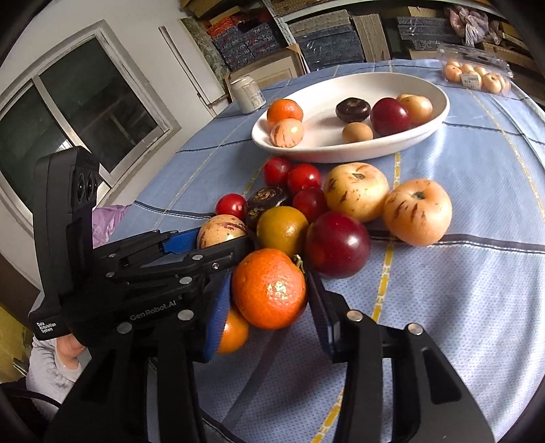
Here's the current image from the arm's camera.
front-most of the point at [284, 76], the point at [305, 355] = point at [305, 355]
the point at [223, 145] or the point at [202, 284] farther away = point at [223, 145]
camera depth of the point at [353, 106] (inches) = 8.0
lens-to-point at [433, 121] distance (inches) = 4.6
depth reading for the point at [305, 261] (inches) = 5.0
